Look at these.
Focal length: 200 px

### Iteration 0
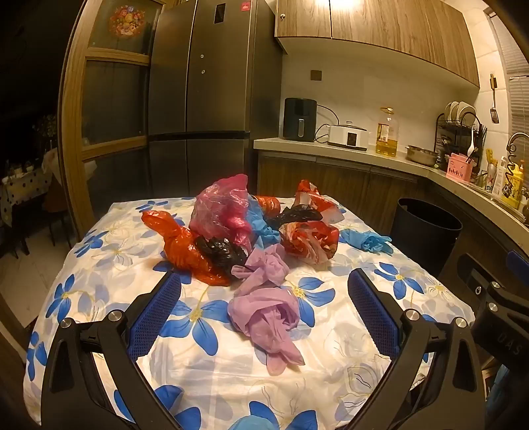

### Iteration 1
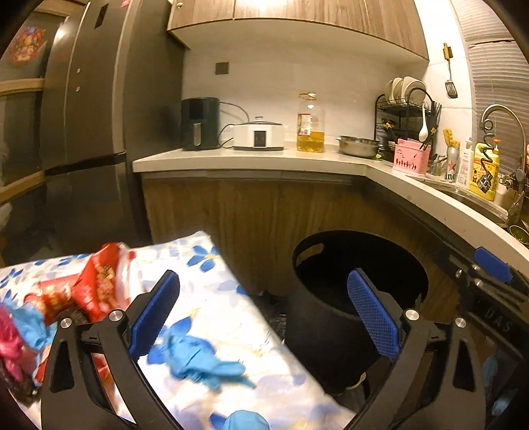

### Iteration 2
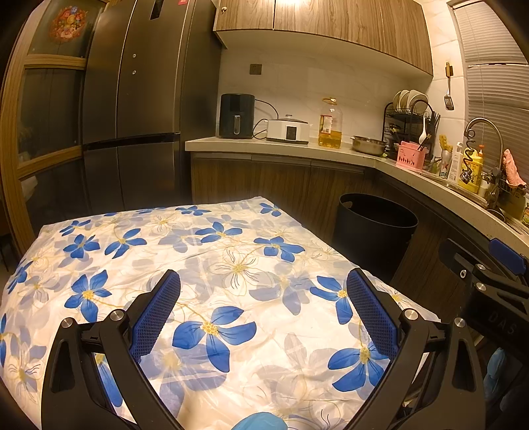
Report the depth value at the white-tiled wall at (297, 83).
126.0 centimeters
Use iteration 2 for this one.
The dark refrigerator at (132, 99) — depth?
72.4 centimeters
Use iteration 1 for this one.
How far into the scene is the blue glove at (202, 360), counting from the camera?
16.6 centimeters
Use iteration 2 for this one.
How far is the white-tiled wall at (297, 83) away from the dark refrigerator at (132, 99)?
112.2 centimeters
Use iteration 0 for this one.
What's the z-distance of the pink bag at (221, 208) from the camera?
31.5 centimeters
